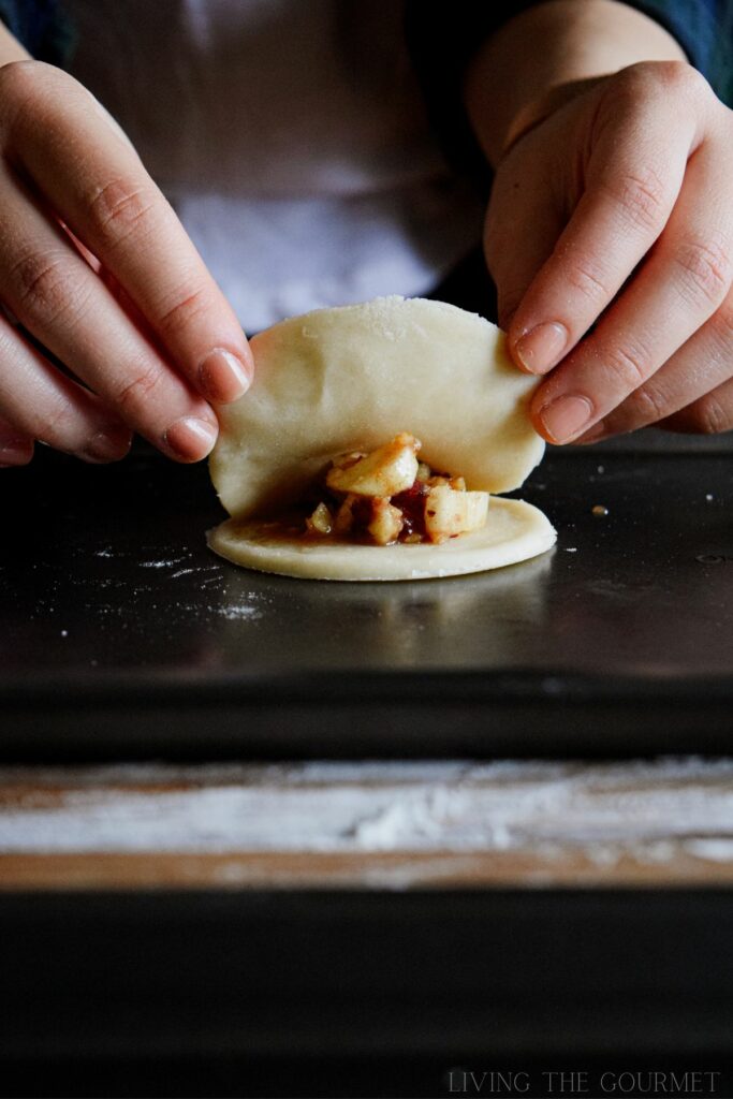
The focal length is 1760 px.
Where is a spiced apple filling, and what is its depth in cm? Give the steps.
Pixel: (395, 498)
Endpoints: (318, 496), (487, 502)
Size in the image = √((487 - 318)² + (502 - 496)²) = 169 px
Real size ≈ 4.0 cm
Distance from the camera = focal length · real size / size in the image = 1760 · 4.0 / 169 = 41.7 cm
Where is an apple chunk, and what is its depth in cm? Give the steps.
Pixel: (379, 469)
Endpoints: (330, 488), (419, 449)
Size in the image = √((419 - 330)² + (488 - 449)²) = 97 px
Real size ≈ 2.3 cm
Distance from the camera = focal length · real size / size in the image = 1760 · 2.3 / 97 = 41.7 cm
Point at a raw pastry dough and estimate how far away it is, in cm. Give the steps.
Pixel: (367, 409)
Endpoints: (213, 458), (525, 412)
Size in the image = √((525 - 213)² + (458 - 412)²) = 315 px
Real size ≈ 7.4 cm
Distance from the camera = focal length · real size / size in the image = 1760 · 7.4 / 315 = 41.3 cm
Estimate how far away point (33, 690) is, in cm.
33.1
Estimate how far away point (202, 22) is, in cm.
57.1
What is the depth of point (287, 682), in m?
0.332
